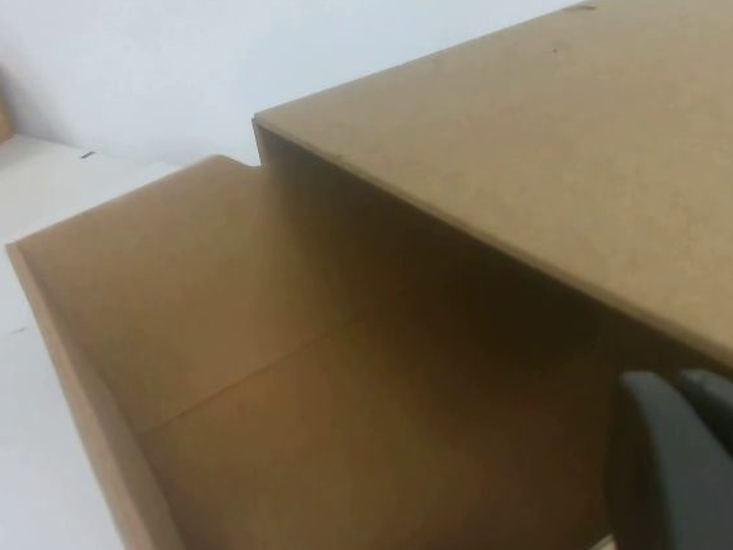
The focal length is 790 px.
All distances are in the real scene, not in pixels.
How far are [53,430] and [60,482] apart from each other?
6.6 cm

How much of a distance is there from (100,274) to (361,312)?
14.9 cm

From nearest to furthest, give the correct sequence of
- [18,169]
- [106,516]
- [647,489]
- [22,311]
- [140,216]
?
1. [647,489]
2. [140,216]
3. [106,516]
4. [22,311]
5. [18,169]

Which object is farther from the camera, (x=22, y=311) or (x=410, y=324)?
(x=22, y=311)

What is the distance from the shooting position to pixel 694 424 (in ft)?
0.304

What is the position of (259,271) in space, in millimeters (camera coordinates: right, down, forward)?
(-56, -2, 418)

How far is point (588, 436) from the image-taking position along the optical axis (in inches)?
15.53

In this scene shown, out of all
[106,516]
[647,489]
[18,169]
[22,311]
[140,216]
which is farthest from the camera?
[18,169]

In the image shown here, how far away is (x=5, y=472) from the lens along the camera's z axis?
60.7cm

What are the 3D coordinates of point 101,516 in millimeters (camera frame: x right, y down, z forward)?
(-184, 168, 553)

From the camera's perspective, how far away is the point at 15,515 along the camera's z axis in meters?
0.567

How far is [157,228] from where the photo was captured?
380 mm

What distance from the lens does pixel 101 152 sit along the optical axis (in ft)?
3.767

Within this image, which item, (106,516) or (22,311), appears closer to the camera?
(106,516)

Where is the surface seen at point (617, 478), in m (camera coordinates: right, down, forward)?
(0.035, 0.028, 0.111)

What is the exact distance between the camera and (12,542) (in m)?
0.545

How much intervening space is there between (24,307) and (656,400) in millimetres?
820

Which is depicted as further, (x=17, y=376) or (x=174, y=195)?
(x=17, y=376)

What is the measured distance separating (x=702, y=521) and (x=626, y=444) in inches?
1.43

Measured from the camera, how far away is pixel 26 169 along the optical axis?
117.6 cm

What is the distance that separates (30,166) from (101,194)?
228 mm

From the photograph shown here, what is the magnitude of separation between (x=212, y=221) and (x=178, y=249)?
0.86 inches

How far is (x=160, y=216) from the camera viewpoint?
0.377 metres
